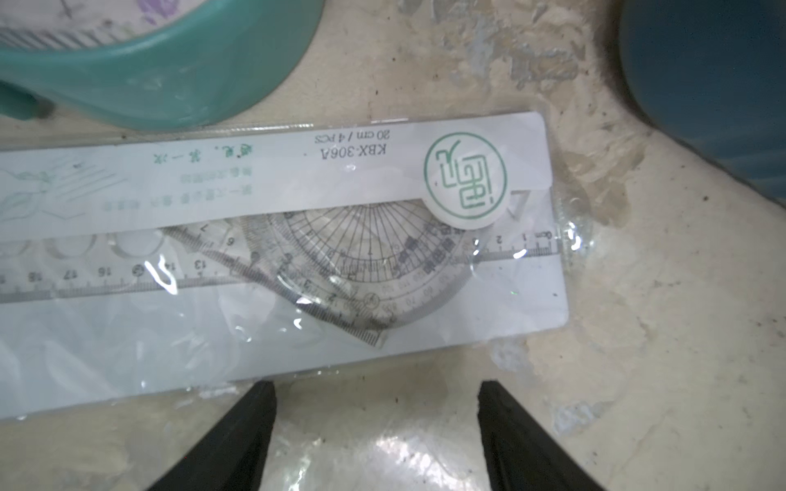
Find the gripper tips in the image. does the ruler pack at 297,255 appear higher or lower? higher
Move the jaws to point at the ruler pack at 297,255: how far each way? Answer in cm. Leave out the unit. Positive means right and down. -3.0, -4.0
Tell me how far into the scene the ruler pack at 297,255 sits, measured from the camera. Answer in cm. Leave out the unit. 9.5
